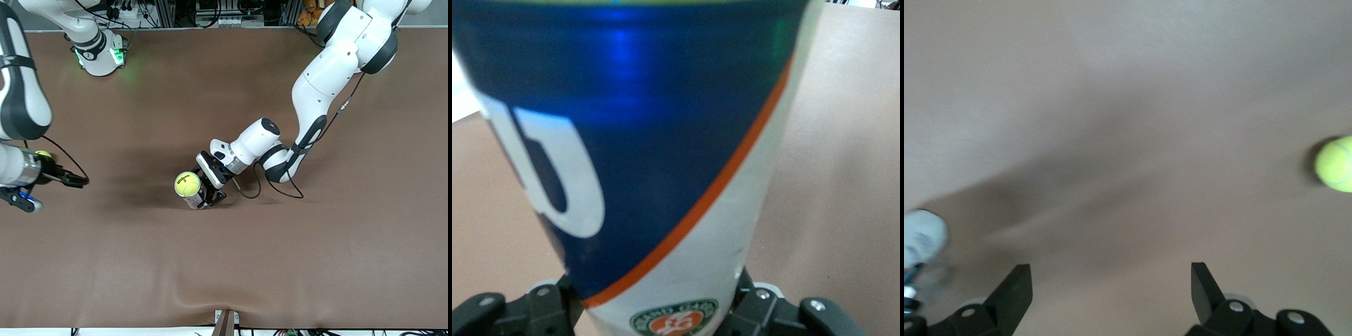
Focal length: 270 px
<question>Can you tell how far the surface at (1110,168) is from the camera (inches)?</question>
<answer>I'd say 14.5 inches.</answer>
<question>how far the surface at (1309,236) from the loose yellow felt tennis ball @ (1334,162)
I need it in inches.</question>
<answer>It's about 5.7 inches.</answer>
<question>From the camera, how far is the loose yellow felt tennis ball @ (1334,162) (inches)?</question>
<answer>12.2 inches, roughly.</answer>
